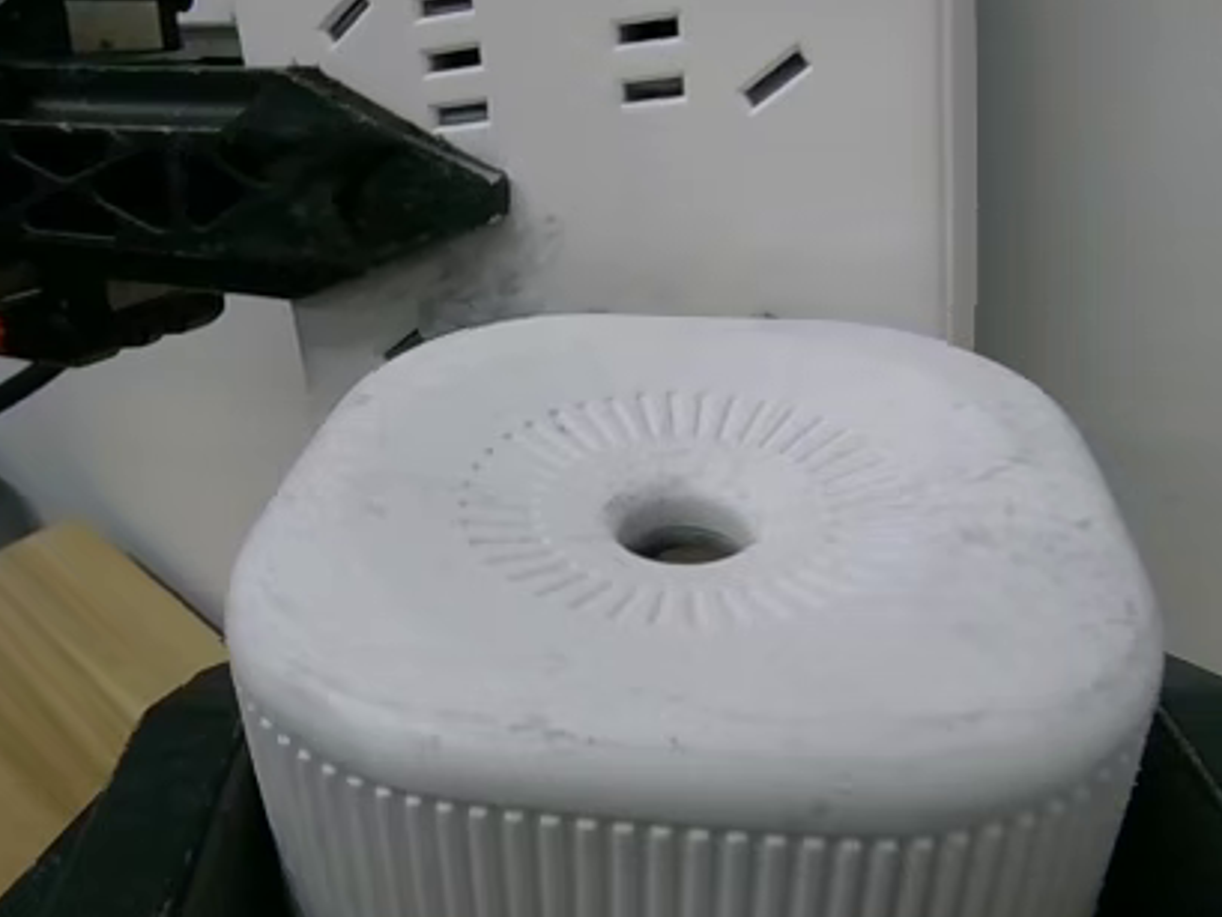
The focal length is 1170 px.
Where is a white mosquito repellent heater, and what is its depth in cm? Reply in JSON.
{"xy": [685, 691], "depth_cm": 6.1}
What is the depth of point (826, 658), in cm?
6.3
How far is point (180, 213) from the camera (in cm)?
14.6
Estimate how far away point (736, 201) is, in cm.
13.3
